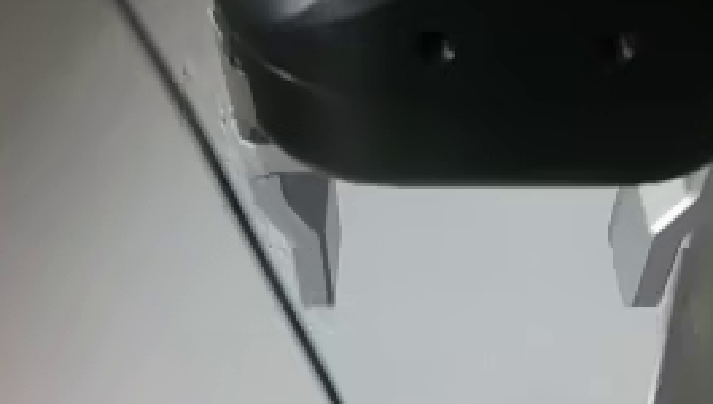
> Which sits further from the lens, the surface at (345, 327) or the surface at (708, 373)?
surface at (345, 327)
> Kindly provide the distance between the surface at (345, 327) and the surface at (168, 386). Use m. Digits only.
0.092
> Estimate the camera's range to the surface at (509, 351). Use m. Digits only.
0.365
> distance the surface at (509, 351) and the surface at (386, 308)
Use m. Digits only.
0.067
> What depth would a depth sensor at the camera report for the surface at (326, 340) (m)? Digits only.
0.395
> The surface at (531, 243): less than 0.24 m from camera? True or false?
false
> What's the camera's distance to the surface at (168, 386) (m)? Digits only.
0.405
